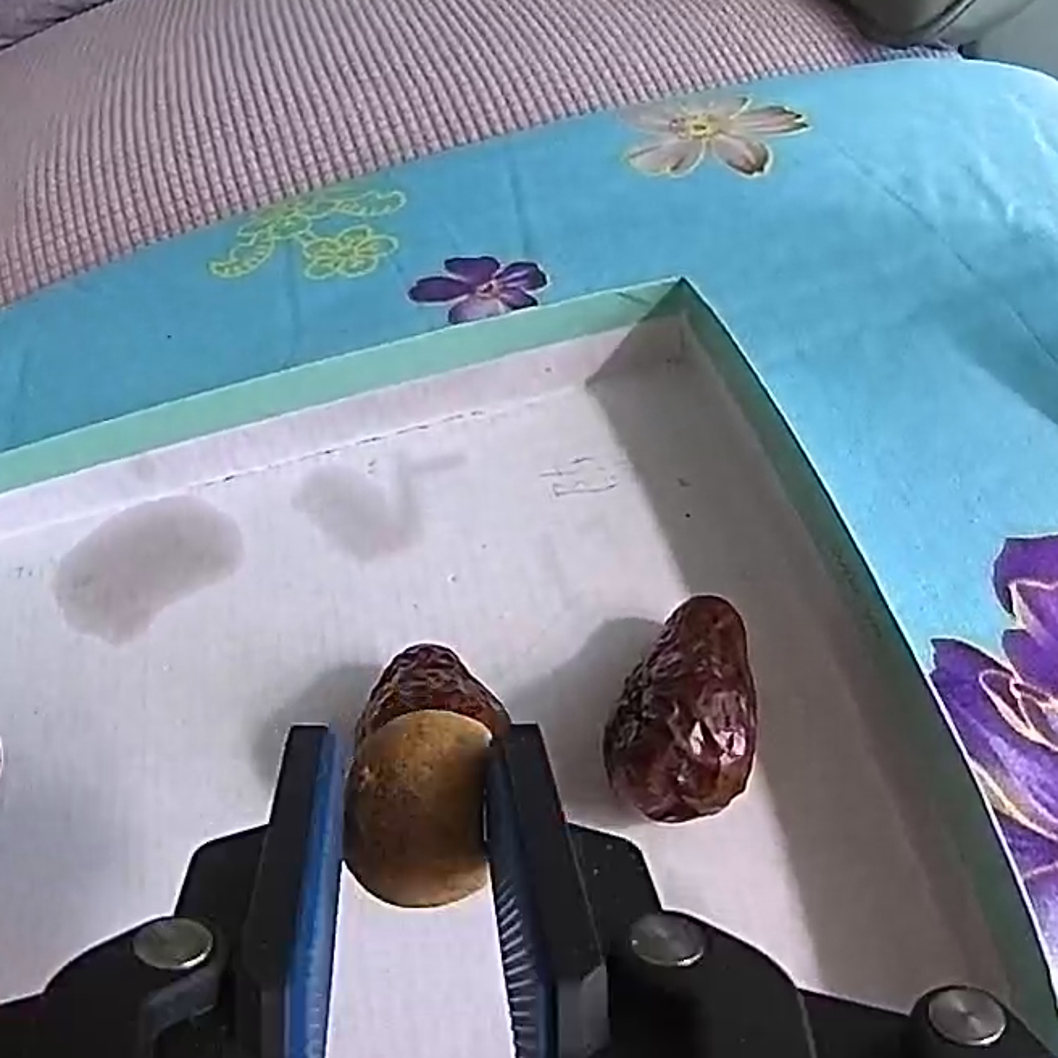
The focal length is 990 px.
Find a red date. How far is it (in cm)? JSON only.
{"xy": [428, 679], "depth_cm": 20.4}
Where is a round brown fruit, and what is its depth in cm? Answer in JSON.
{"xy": [416, 821], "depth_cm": 12.4}
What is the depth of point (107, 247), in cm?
44.7
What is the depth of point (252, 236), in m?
0.395
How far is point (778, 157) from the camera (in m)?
0.359
